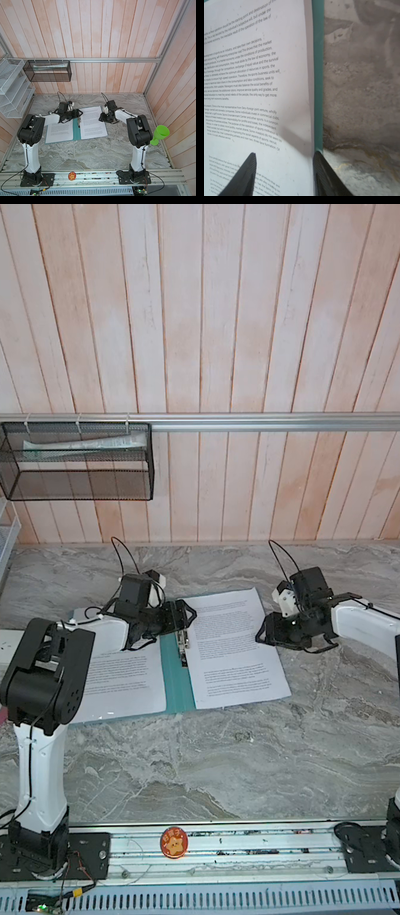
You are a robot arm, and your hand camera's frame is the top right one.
Could you tell me how far apart the files @ (243, 76) and the surface at (367, 174) really are? Roughly is fine. Spell it out.
one hundred fifty-one millimetres
Which is at less depth: the files @ (243, 76) or the surface at (383, 185)?
the surface at (383, 185)
From this vantage point, how far off is the surface at (229, 109)? Roughly is fine. Spell it out.
one hundred thirty-six millimetres
how much further is the surface at (246, 47) than the surface at (373, 14) from the cam
Roughly is fine. Spell it out.
twenty-seven millimetres
What's the distance to the surface at (218, 132) from the camera position? Roughly is fine. Spell it out.
one hundred forty-eight millimetres
Where along the depth axis is the surface at (367, 174), counting from the camera? Roughly is fine. Spell it out.
one hundred three millimetres
Please verify whether the lens is less than 50 millimetres from the surface at (264, 46).
no
